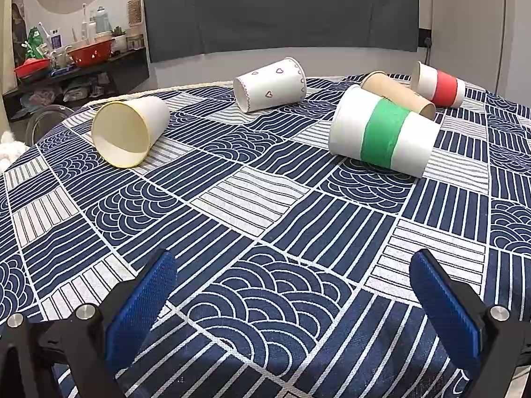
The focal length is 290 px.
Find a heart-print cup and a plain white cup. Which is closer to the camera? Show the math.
Heart-print cup: at (277, 83), depth ≈ 39.1 cm
Plain white cup: at (126, 128), depth ≈ 27.1 cm
Comparison: 27.1 < 39.1
Closer: plain white cup
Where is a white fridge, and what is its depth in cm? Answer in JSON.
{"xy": [504, 11], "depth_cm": 63.4}
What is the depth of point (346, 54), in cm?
112.4
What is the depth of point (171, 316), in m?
0.13
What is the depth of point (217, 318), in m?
0.14
